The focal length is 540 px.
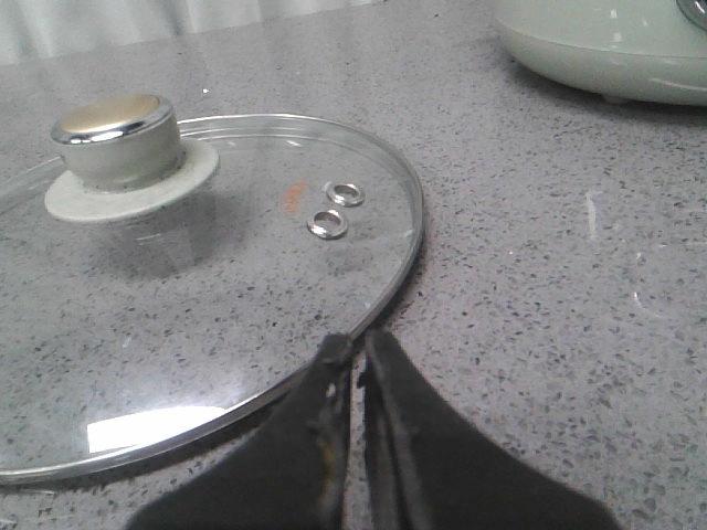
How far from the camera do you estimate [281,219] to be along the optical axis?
0.847 feet

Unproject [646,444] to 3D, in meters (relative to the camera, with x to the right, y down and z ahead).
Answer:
(0.076, 0.052, 0.142)

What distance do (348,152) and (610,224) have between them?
0.144 metres

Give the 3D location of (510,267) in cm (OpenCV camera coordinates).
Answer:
(5.9, 0.9, 20.7)

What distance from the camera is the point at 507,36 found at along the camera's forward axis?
33.7cm

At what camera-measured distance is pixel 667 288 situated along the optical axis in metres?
0.186

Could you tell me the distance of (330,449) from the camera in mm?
71

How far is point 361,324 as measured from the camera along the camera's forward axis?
18.9cm

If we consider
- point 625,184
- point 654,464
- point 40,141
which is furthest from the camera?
point 40,141

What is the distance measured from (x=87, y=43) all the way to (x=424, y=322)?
0.579 m

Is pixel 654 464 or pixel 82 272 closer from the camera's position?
pixel 654 464

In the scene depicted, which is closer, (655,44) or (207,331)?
(207,331)

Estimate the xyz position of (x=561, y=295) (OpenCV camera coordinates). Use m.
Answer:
(0.072, 0.018, 0.191)

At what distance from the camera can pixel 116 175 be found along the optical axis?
218 mm

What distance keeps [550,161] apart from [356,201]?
9.7 cm

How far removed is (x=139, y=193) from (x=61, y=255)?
0.067 metres

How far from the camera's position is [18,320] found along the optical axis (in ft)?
0.721

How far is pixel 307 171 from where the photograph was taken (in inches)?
11.63

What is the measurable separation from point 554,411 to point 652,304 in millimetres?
58

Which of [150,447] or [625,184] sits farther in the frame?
[625,184]

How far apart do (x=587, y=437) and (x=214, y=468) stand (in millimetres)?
117

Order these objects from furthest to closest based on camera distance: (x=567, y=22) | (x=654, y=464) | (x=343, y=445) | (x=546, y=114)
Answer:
(x=546, y=114) → (x=567, y=22) → (x=654, y=464) → (x=343, y=445)

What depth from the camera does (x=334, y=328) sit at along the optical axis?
19.3 cm
